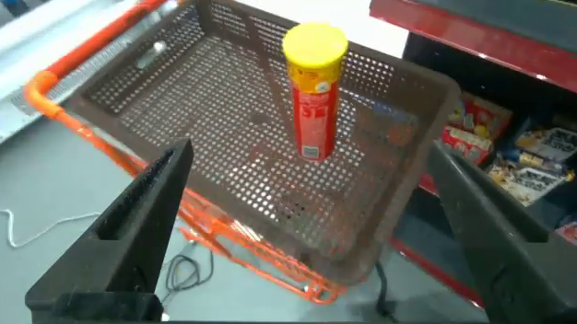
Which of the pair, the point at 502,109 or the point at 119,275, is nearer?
the point at 119,275

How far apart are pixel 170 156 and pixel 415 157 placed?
1.262 ft

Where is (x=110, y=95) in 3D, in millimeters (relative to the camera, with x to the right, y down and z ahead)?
(-327, -123, 551)

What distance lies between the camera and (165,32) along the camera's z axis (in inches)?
23.16

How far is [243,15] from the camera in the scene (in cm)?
60.2

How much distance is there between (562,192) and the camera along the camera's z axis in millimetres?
704

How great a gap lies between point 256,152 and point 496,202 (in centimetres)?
46.5

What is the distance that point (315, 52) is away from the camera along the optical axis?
0.338 m

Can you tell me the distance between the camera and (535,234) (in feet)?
0.272

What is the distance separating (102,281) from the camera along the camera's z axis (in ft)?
0.219

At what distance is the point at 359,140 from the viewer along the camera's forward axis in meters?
0.533

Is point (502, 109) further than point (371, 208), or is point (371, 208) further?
point (502, 109)

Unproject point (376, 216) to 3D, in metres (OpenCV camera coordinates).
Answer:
(0.132, 0.083, 0.450)

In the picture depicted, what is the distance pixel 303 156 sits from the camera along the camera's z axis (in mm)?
511

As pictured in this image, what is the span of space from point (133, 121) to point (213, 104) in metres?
0.155

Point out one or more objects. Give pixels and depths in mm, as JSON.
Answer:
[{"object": "can", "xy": [312, 89], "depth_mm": 361}]

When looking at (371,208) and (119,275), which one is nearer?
(119,275)

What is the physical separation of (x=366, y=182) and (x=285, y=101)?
0.713 feet
